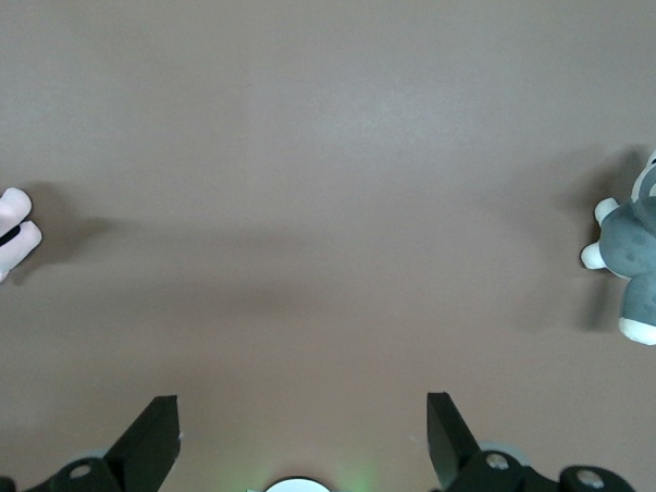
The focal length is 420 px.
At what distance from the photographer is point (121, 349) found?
0.676 meters

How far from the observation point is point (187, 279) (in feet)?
2.153

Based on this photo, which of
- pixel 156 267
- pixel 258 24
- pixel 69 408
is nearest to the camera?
pixel 258 24

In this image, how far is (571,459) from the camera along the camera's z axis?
2.393ft

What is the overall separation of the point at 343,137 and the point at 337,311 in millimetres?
269

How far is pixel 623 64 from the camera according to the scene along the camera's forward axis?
607 millimetres

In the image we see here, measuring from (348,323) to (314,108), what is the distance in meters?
0.335

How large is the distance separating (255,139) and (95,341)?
41.1cm

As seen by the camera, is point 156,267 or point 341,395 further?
point 341,395

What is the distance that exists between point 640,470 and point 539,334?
1.085 feet

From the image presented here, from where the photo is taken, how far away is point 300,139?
0.620 meters

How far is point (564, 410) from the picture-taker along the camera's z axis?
28.00 inches

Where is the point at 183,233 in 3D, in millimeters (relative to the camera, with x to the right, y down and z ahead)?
(-220, -19, 642)

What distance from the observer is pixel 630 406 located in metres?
0.712

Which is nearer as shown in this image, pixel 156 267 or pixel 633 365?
pixel 156 267

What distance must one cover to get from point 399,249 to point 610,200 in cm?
33.0

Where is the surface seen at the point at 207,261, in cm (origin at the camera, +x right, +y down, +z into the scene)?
(-18.6, 2.4, 65.1)

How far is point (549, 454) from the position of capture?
28.60 inches

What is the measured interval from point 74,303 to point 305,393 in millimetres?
394

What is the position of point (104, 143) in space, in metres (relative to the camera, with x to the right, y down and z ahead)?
(-0.326, -0.151, 0.614)

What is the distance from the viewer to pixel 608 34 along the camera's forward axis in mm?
599

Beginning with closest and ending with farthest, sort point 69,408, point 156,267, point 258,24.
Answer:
point 258,24 → point 156,267 → point 69,408
